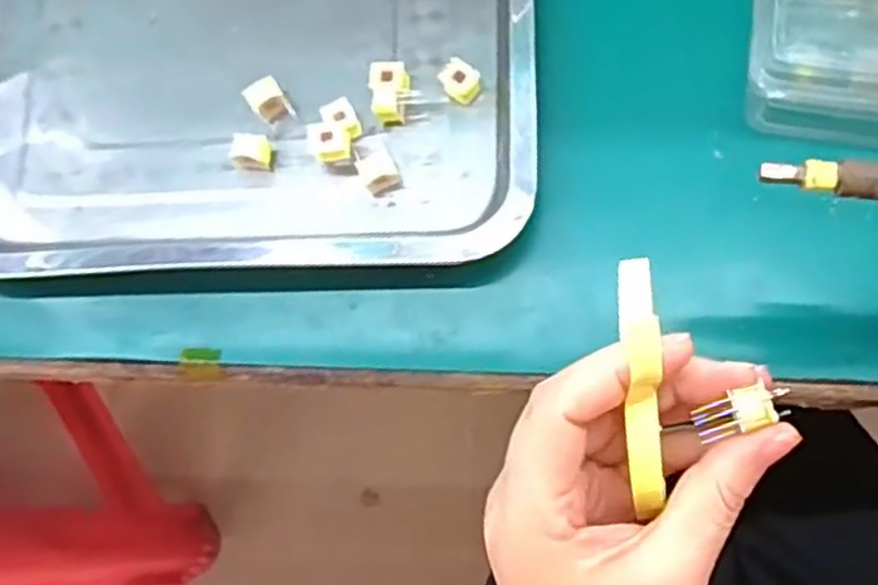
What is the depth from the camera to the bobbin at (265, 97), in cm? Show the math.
Opposite edges: (253, 81), (281, 121)
Real span parallel to the image plane ≈ 2.3 cm
Apparent span = √((281 − 253)² + (121 − 81)²) = 49 px
Focal length ≈ 820 px
Distance = focal length × real span / apparent span = 820 × 2.3 / 49 = 38.5 cm
